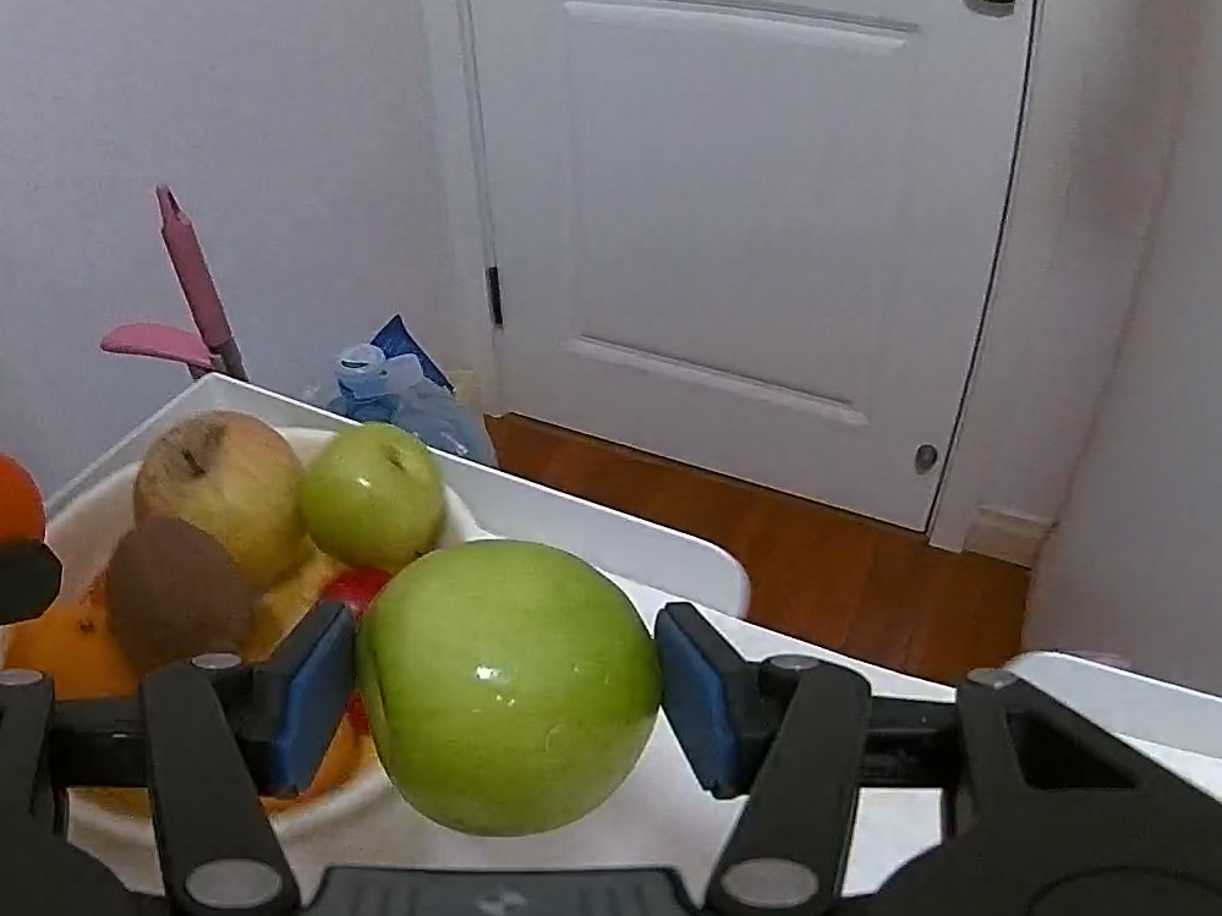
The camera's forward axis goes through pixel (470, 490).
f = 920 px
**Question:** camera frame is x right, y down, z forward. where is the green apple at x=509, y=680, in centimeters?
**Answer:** (0.1, 3.7, 11.8)

